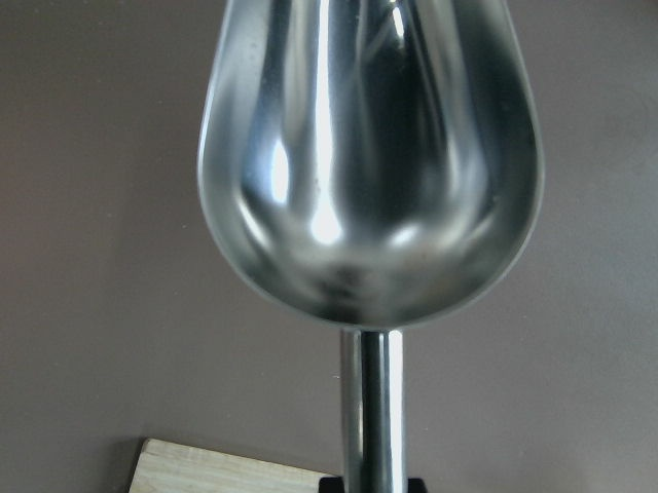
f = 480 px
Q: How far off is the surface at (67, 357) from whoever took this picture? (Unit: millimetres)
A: The camera is 353 mm from the surface at (67, 357).
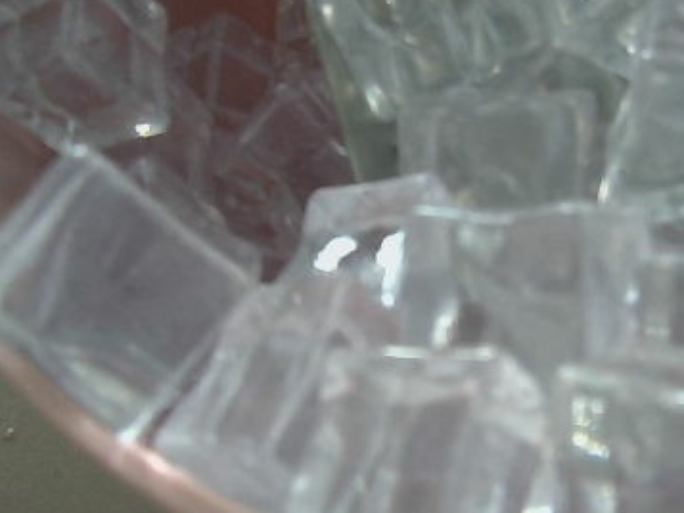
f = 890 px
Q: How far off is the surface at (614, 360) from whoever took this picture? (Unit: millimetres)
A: The camera is 99 mm from the surface at (614, 360).
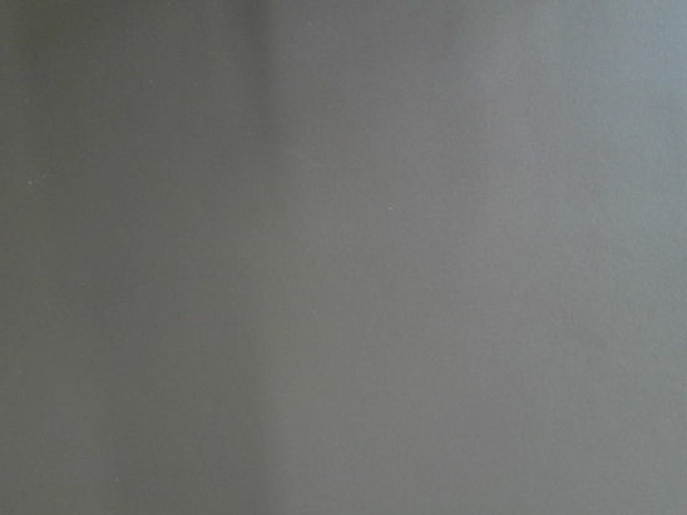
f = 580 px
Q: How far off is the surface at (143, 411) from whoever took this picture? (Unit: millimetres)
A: The camera is 334 mm from the surface at (143, 411).
